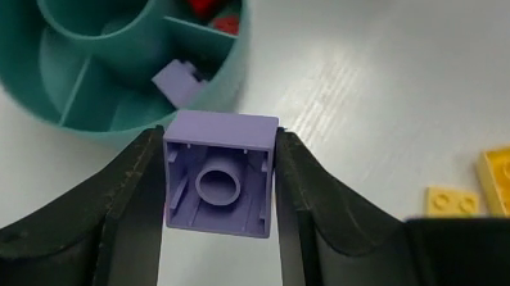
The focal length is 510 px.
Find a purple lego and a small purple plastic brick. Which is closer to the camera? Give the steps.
Purple lego: at (217, 153), depth ≈ 14.6 cm
Small purple plastic brick: at (177, 80), depth ≈ 29.9 cm
Comparison: 14.6 < 29.9
Closer: purple lego
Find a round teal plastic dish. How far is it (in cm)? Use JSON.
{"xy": [82, 14], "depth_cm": 30.8}
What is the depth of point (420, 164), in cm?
33.3
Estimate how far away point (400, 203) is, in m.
0.327
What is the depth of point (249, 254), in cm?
32.4
